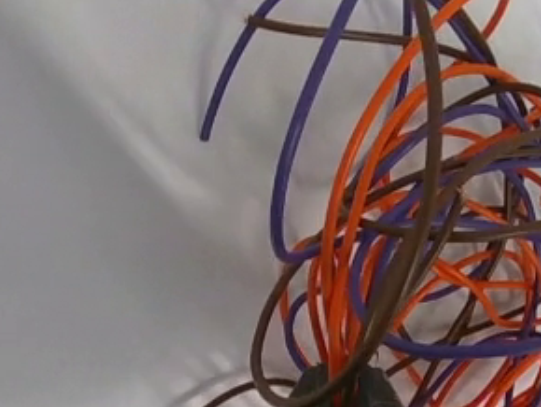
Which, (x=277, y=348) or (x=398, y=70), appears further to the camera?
(x=277, y=348)

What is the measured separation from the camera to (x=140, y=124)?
5.65 inches

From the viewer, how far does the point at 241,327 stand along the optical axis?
16.0 centimetres

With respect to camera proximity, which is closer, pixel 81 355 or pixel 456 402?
pixel 81 355

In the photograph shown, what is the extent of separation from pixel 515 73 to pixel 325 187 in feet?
0.19

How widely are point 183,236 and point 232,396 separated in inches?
1.51

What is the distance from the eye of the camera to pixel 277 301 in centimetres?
15.9

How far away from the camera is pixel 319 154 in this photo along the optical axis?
0.16 metres

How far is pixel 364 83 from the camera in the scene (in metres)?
0.16

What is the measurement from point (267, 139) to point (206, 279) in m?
0.03

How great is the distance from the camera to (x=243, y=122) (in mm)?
152

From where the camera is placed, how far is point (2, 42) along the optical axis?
132mm

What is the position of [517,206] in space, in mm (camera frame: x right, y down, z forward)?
(57, 1, 167)

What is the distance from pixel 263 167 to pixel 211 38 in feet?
0.09

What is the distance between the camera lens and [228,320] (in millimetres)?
158

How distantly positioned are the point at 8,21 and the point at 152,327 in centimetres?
6.2

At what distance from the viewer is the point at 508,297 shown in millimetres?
174

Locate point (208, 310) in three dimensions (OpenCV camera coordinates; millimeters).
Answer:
(-14, 23, 156)

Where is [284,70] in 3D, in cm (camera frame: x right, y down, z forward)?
(0.2, -2.7, 15.4)

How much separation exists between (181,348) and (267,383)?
0.02 metres

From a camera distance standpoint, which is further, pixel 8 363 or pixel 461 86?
pixel 461 86
